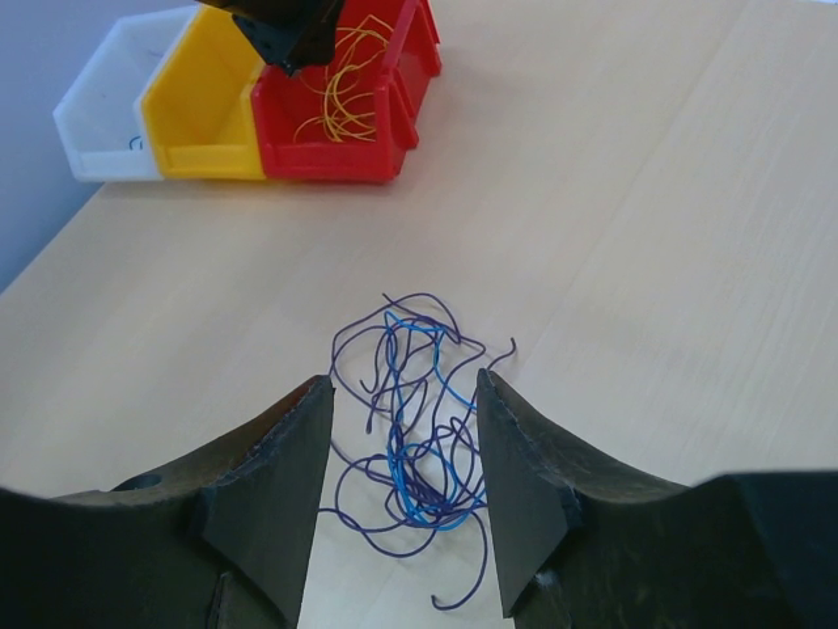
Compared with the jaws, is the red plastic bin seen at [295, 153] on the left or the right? left
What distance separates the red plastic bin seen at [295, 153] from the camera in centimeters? 42.2 centimeters
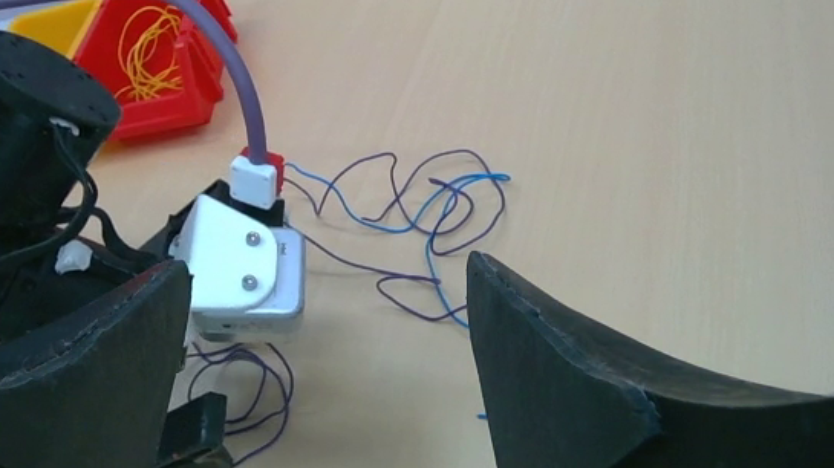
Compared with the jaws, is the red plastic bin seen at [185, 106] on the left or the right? left
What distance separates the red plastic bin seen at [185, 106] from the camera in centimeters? 52.5 centimeters
